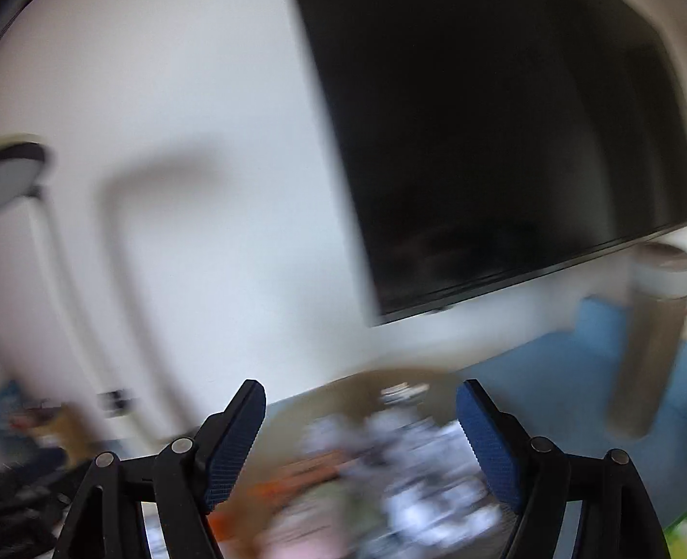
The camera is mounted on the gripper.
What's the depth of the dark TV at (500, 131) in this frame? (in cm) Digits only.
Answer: 24
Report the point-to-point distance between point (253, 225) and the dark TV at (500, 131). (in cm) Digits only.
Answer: 29
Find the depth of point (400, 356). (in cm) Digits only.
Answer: 40
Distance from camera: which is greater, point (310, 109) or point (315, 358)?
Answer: point (315, 358)
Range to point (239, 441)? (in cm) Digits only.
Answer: 8
